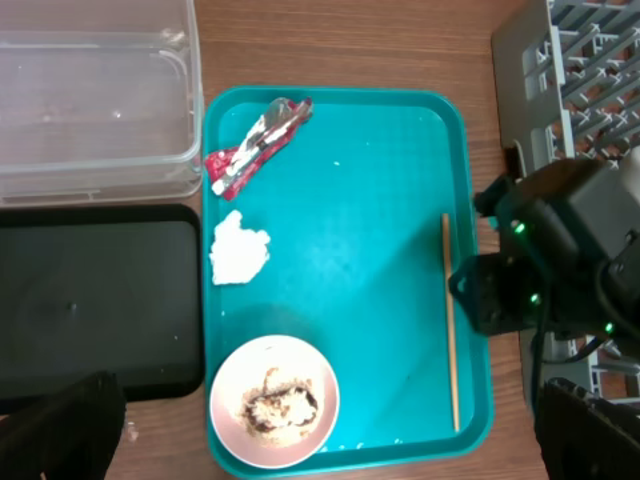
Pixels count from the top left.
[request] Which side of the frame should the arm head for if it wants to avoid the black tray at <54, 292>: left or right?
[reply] Right
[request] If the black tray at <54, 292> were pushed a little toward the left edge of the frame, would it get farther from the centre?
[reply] Yes
